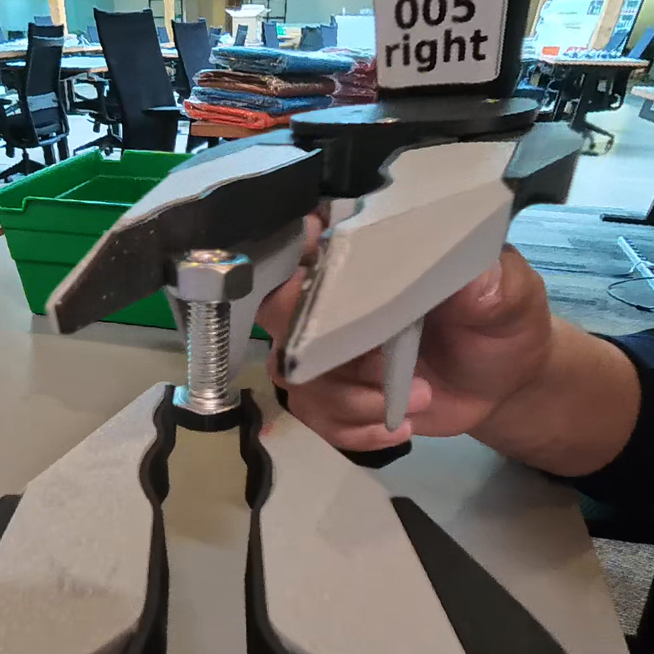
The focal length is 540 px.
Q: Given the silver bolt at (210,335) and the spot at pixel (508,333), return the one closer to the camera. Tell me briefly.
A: That would be the silver bolt at (210,335).
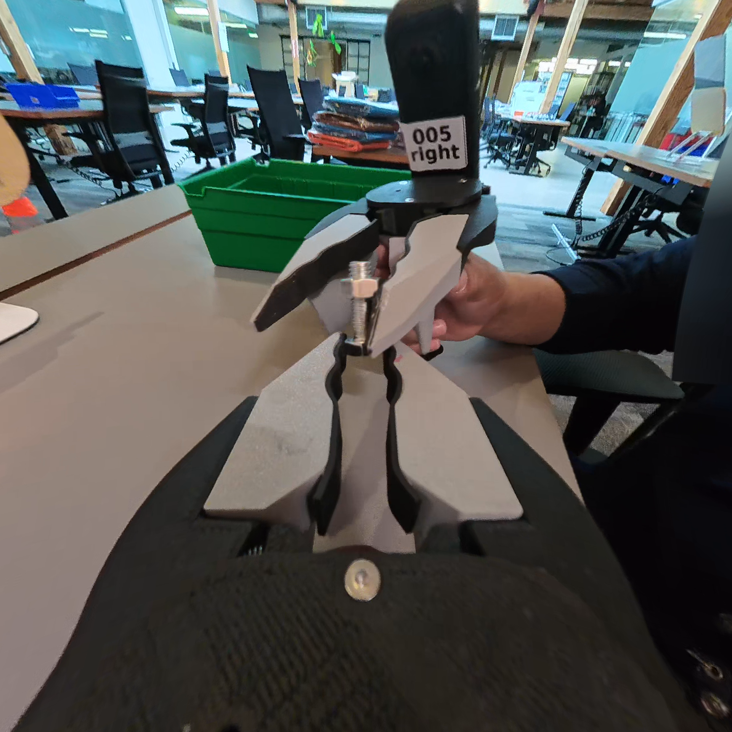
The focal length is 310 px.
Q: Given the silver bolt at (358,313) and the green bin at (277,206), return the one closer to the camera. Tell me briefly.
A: That would be the silver bolt.
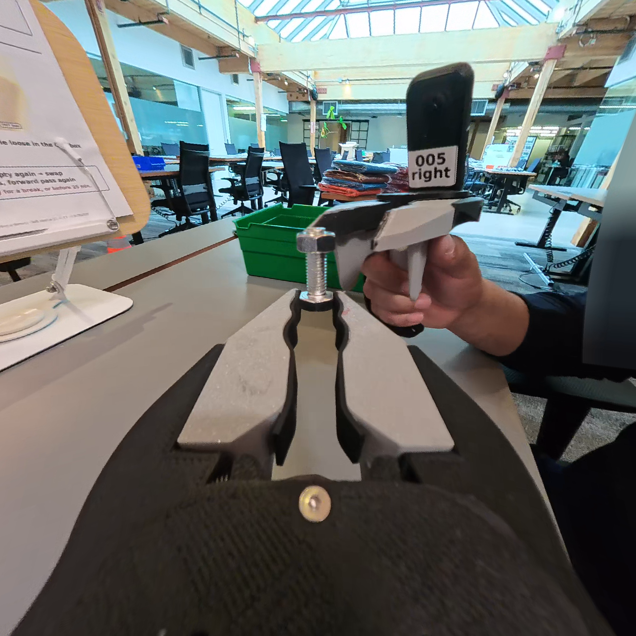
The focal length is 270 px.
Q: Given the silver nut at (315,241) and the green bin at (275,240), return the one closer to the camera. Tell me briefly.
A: That would be the silver nut.
